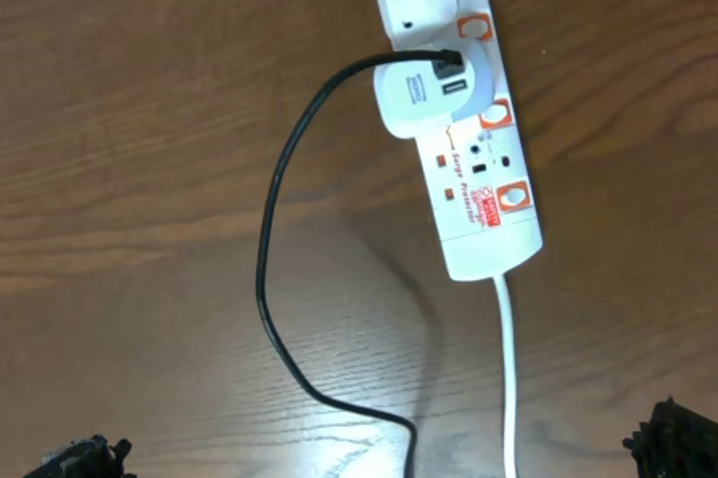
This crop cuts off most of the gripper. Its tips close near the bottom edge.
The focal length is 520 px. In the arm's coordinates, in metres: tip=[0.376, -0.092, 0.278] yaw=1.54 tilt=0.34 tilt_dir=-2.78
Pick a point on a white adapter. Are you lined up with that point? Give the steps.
White adapter: at (446, 105)
Going straight down, the gripper lands at: (415, 276)
Offset right in the image ≈ 0.018 m
Offset up in the image ≈ 0.108 m
Image right, in the arm's axes = (cos(yaw), sin(yaw)) = (cos(1.54), sin(1.54)) = (0.031, 1.000)
Image up, in the arm's axes = (-sin(yaw), cos(yaw)) = (-1.000, 0.031)
Move = offset right × image right + offset up × image up = 0.018 × (0.031, 1.000) + 0.108 × (-1.000, 0.031) = (-0.107, 0.021) m
New position = tip + move = (0.376, -0.092) + (-0.107, 0.021) = (0.269, -0.071) m
Distance to move = √((-0.107)² + 0.021²) = 0.109 m
Lined up (within 0.02 m)? 0.109 ≥ 0.02, so no
